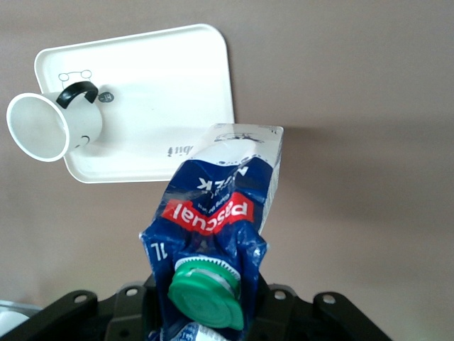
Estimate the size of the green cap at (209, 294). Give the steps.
Real size ~ 3.0 cm
Edge pixels: (172, 281), (240, 305)
Apparent size = sqrt((240 - 172)**2 + (305 - 281)**2) = 72 px
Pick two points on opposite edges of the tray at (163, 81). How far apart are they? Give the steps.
Real size ~ 22.4 cm
Edge pixels: (126, 36), (150, 181)
Apparent size = sqrt((150 - 126)**2 + (181 - 36)**2) = 147 px
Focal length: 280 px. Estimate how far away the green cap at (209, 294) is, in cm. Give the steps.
Distance = focal length * real size / apparent size = 280 * 3.0 / 72 = 11.7 cm
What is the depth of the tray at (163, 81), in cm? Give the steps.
Distance = focal length * real size / apparent size = 280 * 22.4 / 147 = 42.7 cm
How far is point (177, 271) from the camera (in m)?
0.119
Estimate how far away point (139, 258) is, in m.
0.544
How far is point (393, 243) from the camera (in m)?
0.434
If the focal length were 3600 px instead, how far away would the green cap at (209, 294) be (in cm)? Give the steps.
Distance = focal length * real size / apparent size = 3600 * 3.0 / 72 = 150.0 cm
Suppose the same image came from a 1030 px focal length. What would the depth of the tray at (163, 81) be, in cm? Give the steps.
Distance = focal length * real size / apparent size = 1030 * 22.4 / 147 = 157.0 cm
